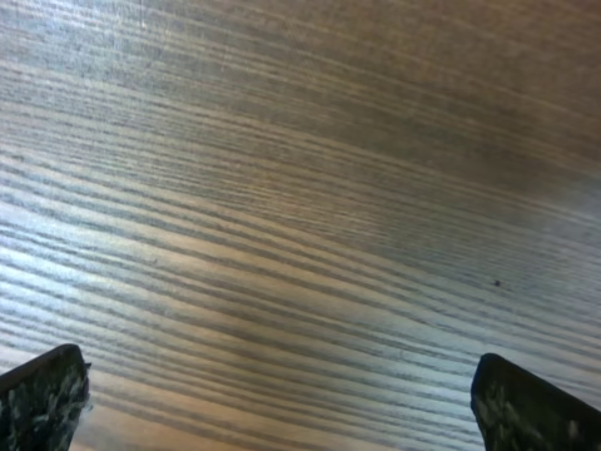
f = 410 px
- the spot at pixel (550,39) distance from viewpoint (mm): 142
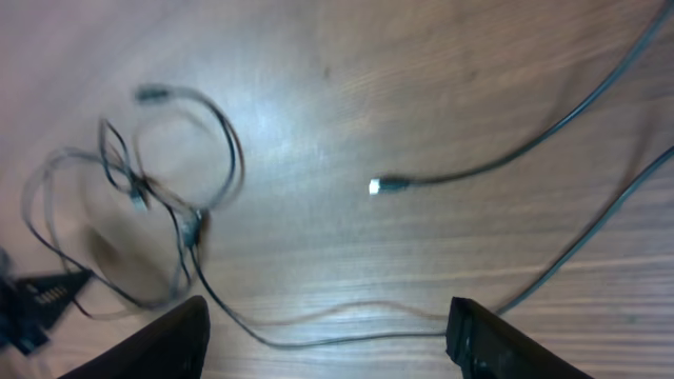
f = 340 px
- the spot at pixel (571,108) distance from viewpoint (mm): 197
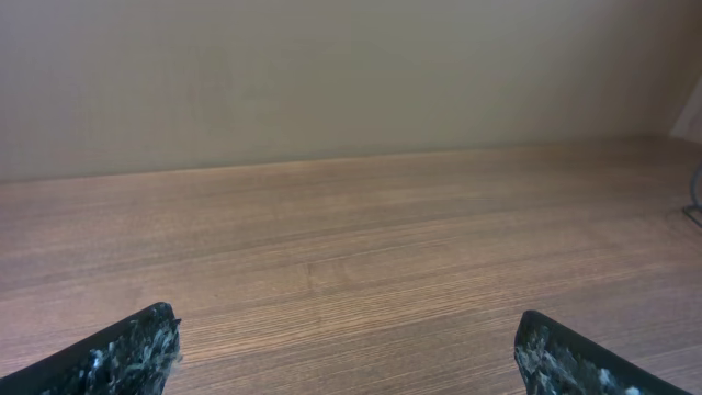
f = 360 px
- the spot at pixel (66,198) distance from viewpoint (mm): 486
